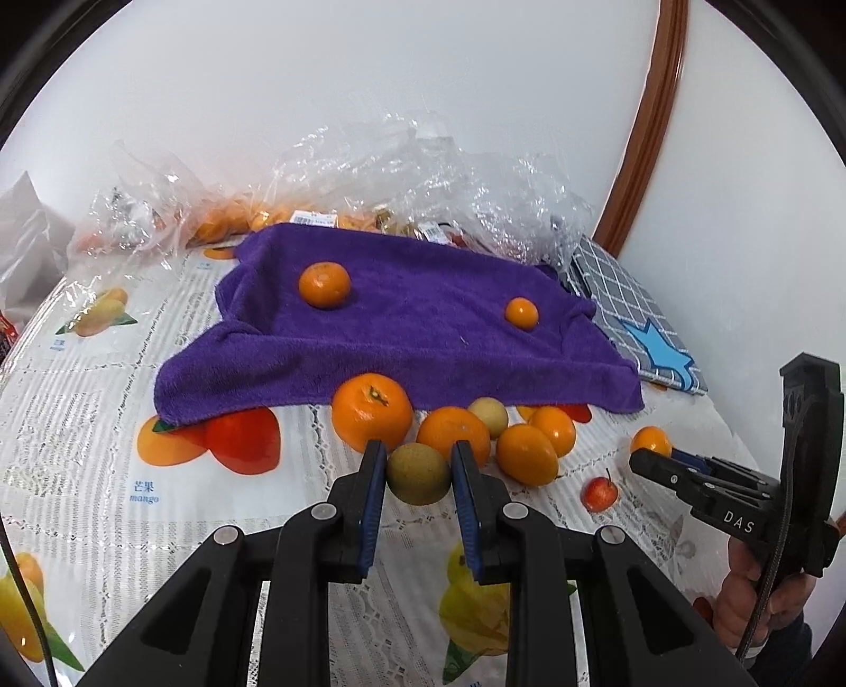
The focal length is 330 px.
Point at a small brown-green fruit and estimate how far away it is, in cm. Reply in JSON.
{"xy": [418, 474], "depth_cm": 10.9}
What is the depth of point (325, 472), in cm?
15.5
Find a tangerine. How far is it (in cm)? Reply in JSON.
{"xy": [324, 284], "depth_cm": 23.9}
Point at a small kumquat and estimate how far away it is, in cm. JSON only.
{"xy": [521, 313], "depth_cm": 30.7}
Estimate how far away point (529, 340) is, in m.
0.299
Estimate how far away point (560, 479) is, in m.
0.190
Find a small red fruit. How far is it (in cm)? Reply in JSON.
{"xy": [599, 494], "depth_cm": 16.6}
